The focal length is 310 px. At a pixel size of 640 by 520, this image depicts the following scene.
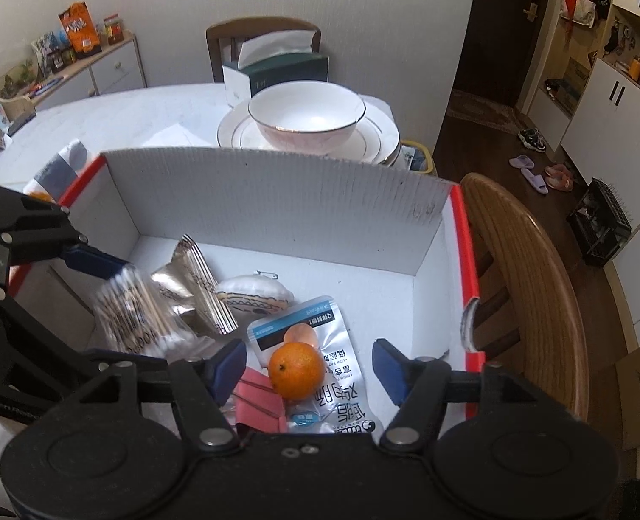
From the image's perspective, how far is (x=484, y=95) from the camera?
7.552ft

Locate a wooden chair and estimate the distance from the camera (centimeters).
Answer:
(526, 279), 29.0 centimeters

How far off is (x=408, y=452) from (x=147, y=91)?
0.726m

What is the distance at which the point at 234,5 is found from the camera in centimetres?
84.8

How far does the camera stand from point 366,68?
1026 millimetres

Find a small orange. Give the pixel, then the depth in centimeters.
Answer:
(296, 370), 17.9 centimeters

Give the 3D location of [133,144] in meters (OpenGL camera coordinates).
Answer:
(-0.285, 0.180, -0.401)

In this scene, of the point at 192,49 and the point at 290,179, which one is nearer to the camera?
the point at 290,179

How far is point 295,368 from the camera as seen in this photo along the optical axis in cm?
17.9

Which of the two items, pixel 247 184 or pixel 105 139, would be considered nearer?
pixel 247 184

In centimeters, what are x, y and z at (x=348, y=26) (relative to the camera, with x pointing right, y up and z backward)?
(10.6, 83.1, -89.7)

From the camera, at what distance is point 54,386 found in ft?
0.272

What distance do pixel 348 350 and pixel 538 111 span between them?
288.9cm

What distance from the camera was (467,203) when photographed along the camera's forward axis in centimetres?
37.9

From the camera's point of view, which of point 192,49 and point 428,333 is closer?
point 428,333

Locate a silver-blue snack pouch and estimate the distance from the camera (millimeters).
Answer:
(344,372), 215 millimeters

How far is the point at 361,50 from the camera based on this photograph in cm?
96.7

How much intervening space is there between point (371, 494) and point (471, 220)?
1.310 feet

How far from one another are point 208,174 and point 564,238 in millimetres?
1892

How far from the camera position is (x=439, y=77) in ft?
3.271
